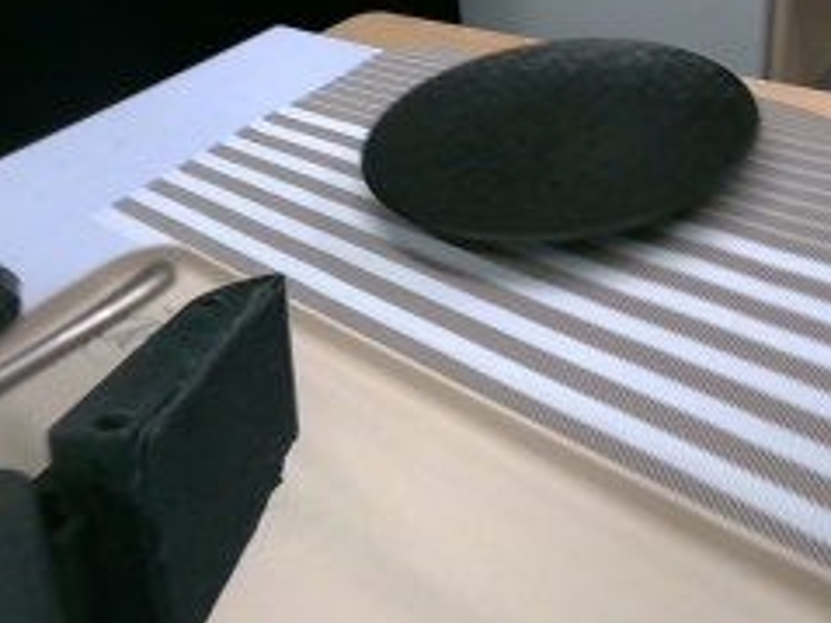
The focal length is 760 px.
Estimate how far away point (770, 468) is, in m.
0.247
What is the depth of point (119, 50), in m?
1.011
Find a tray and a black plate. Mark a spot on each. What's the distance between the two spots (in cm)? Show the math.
Tray: at (467, 555), depth ≈ 23.5 cm
Black plate: at (565, 140), depth ≈ 41.1 cm
Gap in the image plane ≈ 16.3 cm
Depth gap = 41.1 − 23.5 = 17.6 cm
Straight-line distance = √(gap in the image plane² + depth gap²) = √(16.3² + 17.6²) = 24.0 cm
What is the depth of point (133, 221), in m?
0.425
